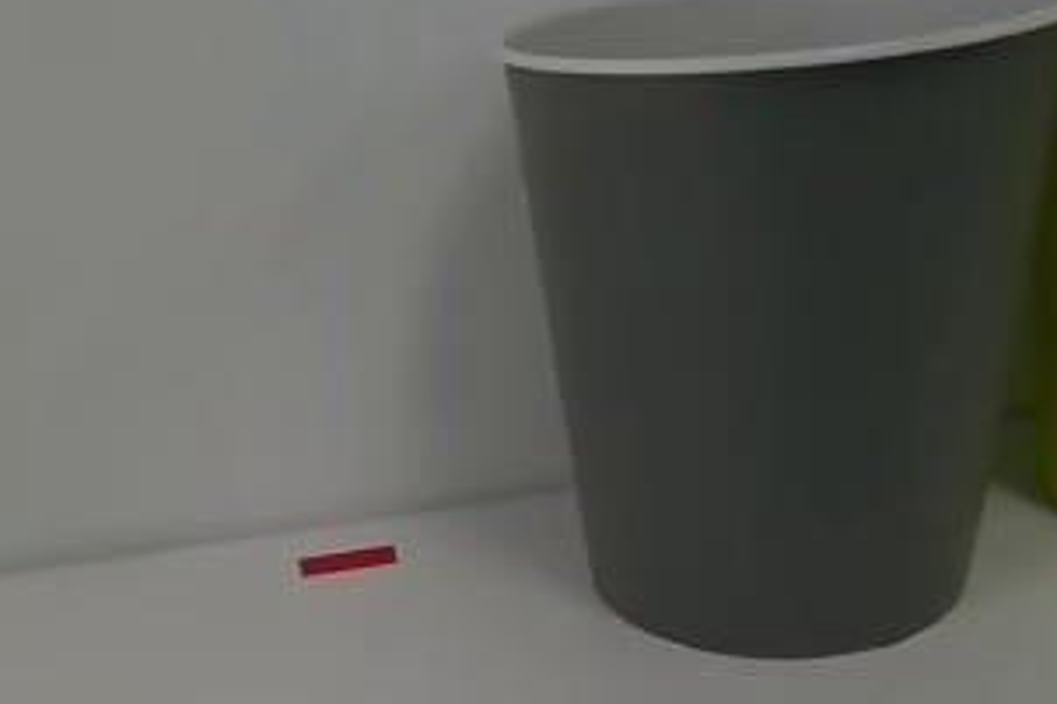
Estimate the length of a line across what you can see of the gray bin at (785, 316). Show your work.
Real size ≈ 17.3 cm
Edge pixels: (550, 336), (1028, 302)
Size in pixels = sqrt((1028 - 550)^2 + (336 - 302)^2) = 479 px
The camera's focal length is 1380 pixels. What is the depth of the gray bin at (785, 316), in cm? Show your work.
Depth = focal length * real size / size in pixels = 1380 * 17.3 / 479 = 49.8 cm
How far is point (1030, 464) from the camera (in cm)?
65.1
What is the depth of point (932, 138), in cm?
42.4
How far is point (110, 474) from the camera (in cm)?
67.3
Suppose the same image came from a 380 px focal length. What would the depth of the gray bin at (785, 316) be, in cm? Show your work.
Depth = focal length * real size / size in pixels = 380 * 17.3 / 479 = 13.7 cm
